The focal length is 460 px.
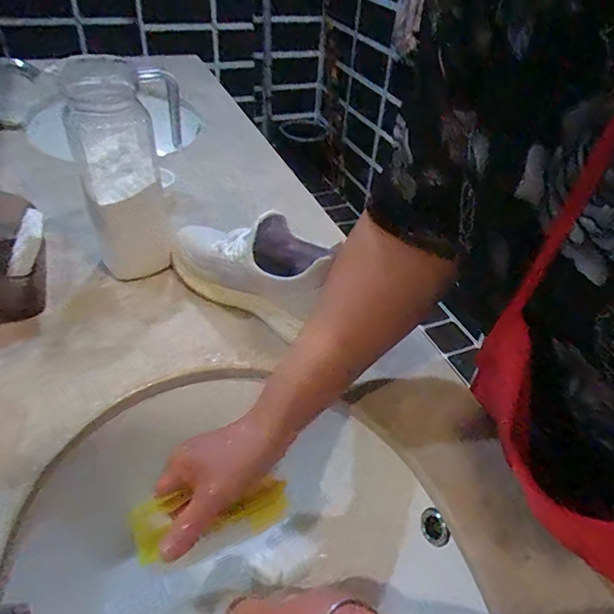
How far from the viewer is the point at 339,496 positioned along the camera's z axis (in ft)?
1.630

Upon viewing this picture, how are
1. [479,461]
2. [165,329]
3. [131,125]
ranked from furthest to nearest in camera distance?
1. [165,329]
2. [131,125]
3. [479,461]

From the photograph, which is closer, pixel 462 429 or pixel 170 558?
pixel 170 558

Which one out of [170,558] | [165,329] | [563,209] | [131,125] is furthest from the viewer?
[165,329]

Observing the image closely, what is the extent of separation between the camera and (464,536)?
38.1 centimetres

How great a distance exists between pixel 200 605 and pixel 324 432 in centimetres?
19.5

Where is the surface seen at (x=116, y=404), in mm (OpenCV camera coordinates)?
(-183, 93, 446)

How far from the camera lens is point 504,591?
0.347 meters

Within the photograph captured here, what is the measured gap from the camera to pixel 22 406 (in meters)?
0.427

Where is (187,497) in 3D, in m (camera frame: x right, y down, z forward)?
(-0.103, 0.164, 0.400)

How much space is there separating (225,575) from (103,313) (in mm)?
309

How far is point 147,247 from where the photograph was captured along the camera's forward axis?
0.659 m

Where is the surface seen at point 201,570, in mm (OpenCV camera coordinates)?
(-106, 266, 469)

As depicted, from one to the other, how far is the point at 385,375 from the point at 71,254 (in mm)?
414

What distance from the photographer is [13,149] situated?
2.531 feet

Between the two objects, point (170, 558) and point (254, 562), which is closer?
point (170, 558)

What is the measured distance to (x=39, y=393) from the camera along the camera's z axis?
1.440ft

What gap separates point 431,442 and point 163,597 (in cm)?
29.6

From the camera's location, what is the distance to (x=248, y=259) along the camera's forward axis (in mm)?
472

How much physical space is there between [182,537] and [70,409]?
0.530 feet

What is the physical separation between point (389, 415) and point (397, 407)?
0.013 meters

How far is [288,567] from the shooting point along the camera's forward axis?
18.79 inches

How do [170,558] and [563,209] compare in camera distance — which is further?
[170,558]
